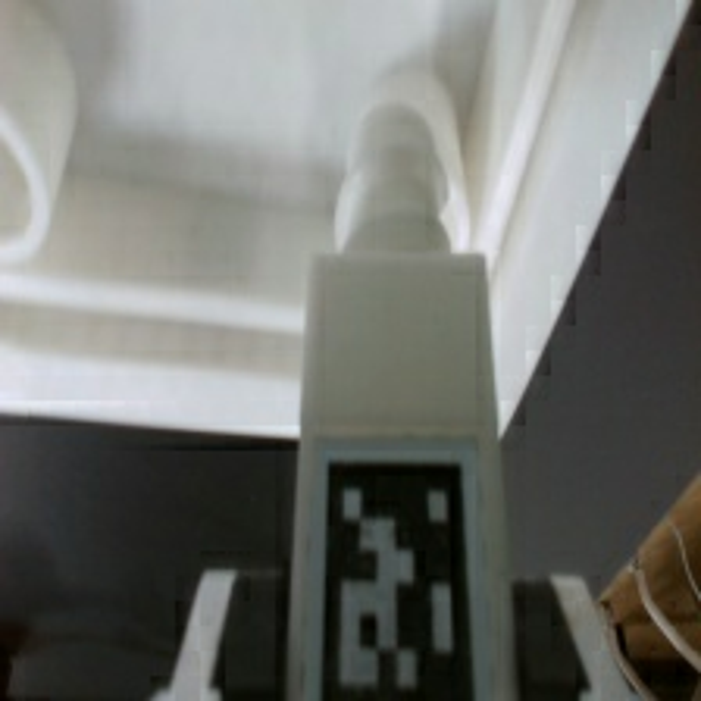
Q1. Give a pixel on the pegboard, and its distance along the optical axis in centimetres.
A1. I can't tell, because I don't see any pegboard.

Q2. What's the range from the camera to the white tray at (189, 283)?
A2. 15.3cm

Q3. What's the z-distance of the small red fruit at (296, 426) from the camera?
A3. I don't see any small red fruit in this image.

